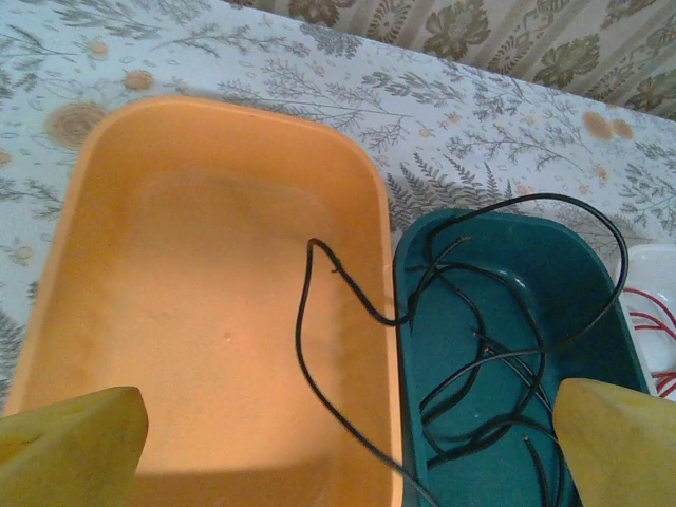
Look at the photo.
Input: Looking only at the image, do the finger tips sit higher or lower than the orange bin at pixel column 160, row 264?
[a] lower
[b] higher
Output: a
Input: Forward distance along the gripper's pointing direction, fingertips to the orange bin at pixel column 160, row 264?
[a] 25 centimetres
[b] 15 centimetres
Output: b
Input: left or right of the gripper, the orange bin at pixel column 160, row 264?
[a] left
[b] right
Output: a
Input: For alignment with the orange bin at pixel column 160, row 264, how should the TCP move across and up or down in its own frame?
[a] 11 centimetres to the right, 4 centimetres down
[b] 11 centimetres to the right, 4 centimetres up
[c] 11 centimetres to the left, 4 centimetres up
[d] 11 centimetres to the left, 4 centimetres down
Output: d
